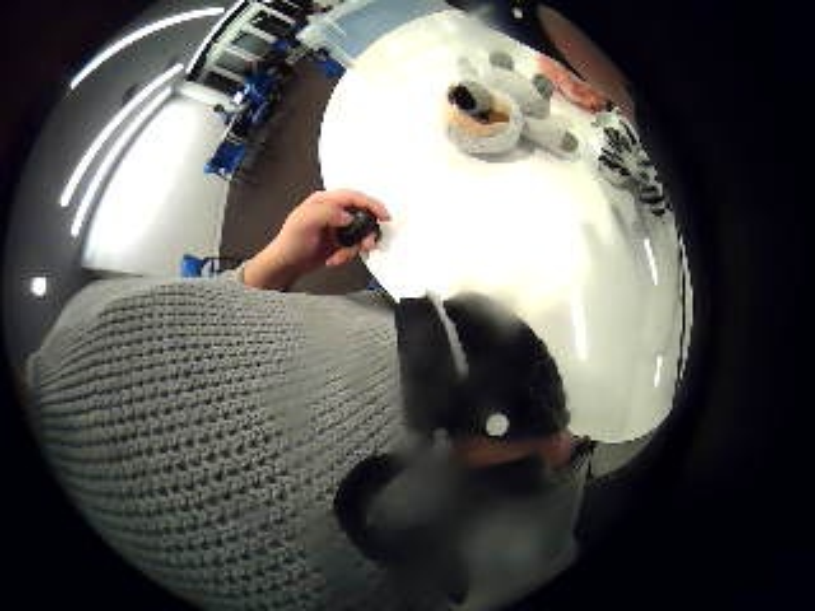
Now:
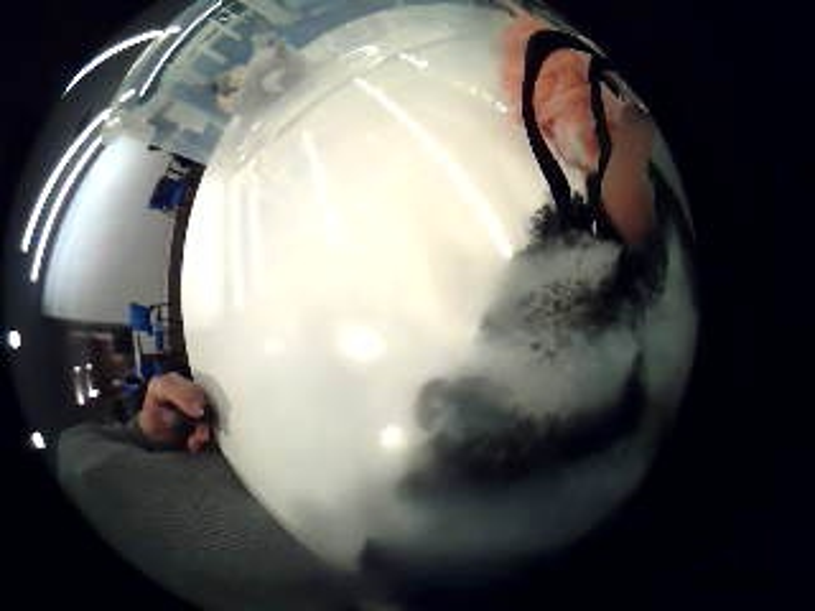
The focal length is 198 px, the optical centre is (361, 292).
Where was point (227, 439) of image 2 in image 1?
[380, 239]
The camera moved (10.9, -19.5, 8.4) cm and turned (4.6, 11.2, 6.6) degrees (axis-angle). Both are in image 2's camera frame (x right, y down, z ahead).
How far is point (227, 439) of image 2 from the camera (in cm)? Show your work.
In image 1: (380, 239)
Lens distortion: too large to triangulate
Estimated depth ~ 14.7 cm
